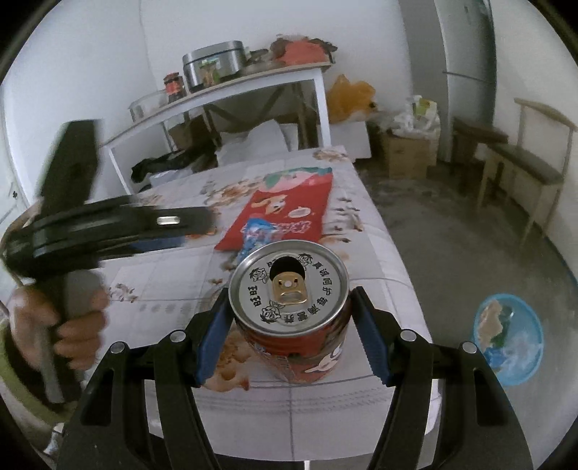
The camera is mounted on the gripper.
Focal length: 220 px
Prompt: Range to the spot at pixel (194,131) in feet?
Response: around 5.0 ft

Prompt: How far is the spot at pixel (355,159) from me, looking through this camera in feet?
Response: around 5.1 ft

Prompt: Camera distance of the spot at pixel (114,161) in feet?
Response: around 2.8 ft

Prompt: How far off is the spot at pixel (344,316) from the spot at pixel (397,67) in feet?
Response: around 7.3 ft

